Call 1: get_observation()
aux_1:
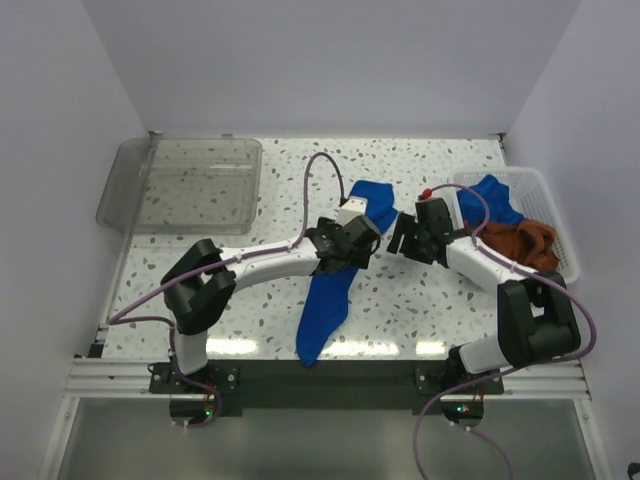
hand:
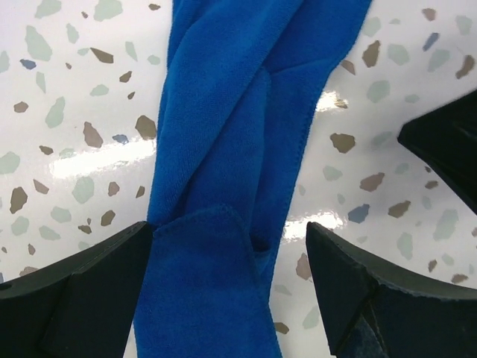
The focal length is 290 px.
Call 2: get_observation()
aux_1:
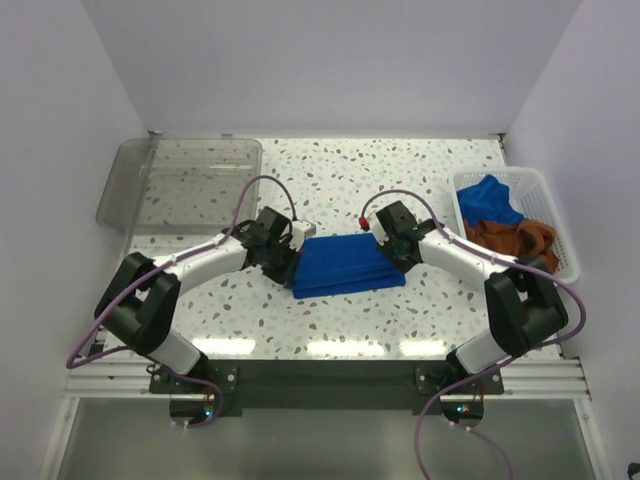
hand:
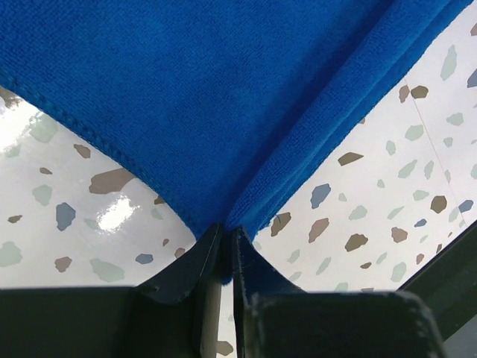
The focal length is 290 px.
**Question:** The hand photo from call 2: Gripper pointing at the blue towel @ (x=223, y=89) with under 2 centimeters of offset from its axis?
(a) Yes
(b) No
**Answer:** (b) No

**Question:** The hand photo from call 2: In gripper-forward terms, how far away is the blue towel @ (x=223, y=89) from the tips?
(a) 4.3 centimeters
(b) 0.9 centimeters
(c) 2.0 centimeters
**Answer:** (a) 4.3 centimeters

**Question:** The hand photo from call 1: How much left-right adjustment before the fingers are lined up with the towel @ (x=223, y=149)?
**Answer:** 0.4 centimeters to the left.

